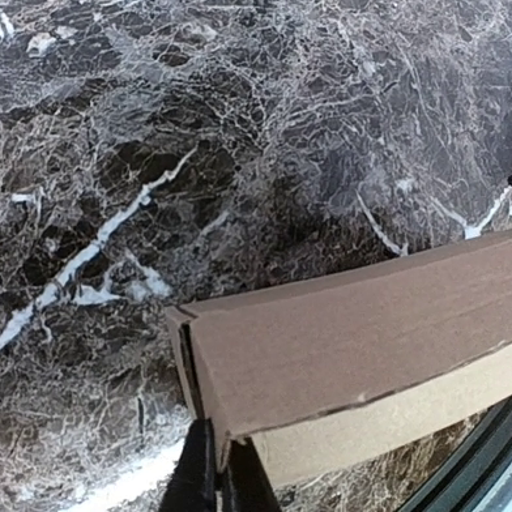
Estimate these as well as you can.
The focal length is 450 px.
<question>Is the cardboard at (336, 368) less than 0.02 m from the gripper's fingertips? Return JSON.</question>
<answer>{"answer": false}</answer>
